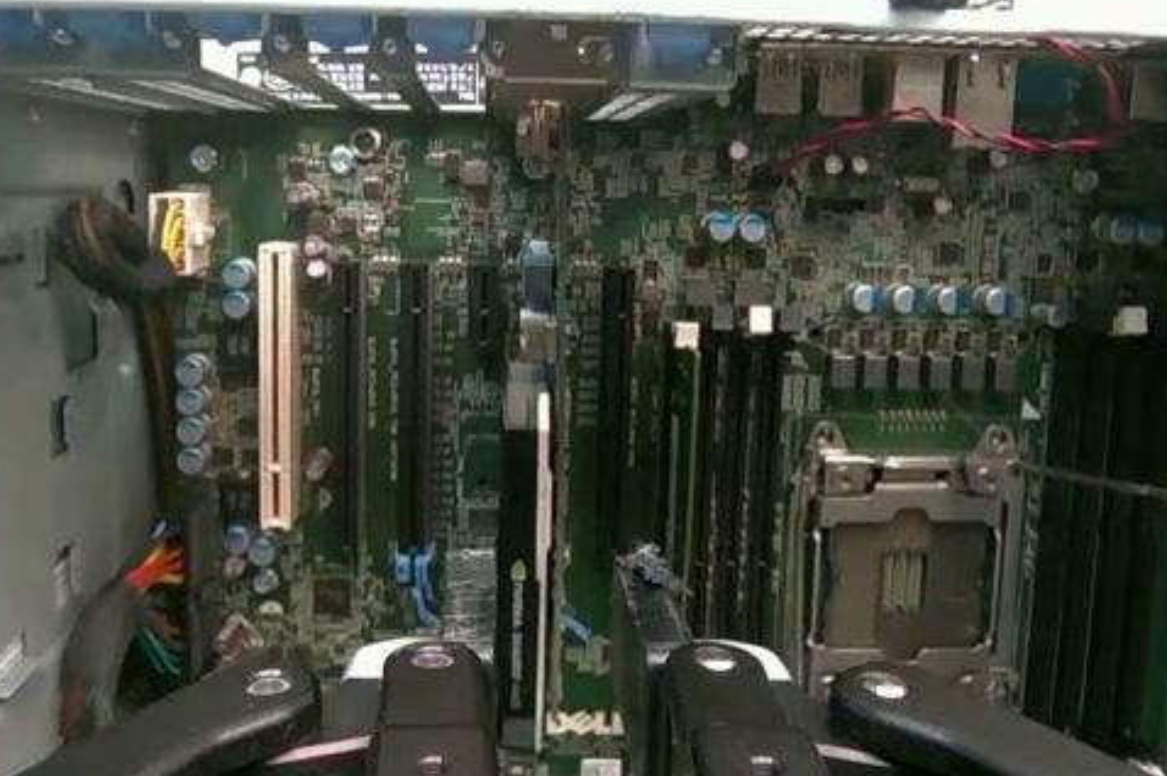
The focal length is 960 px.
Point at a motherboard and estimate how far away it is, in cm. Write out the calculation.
Pixel: (386, 355)
Edge pixels: (215, 502), (1051, 402)
Span in the image = sqrt((1051 - 215)**2 + (502 - 402)**2) = 842 px
Actual span ~ 26.5 cm
Depth = focal length * actual span / span in the image = 960 * 26.5 / 842 = 30.2 cm
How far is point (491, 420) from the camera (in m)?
0.30
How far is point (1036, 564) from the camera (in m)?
0.31
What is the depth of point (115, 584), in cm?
25.1
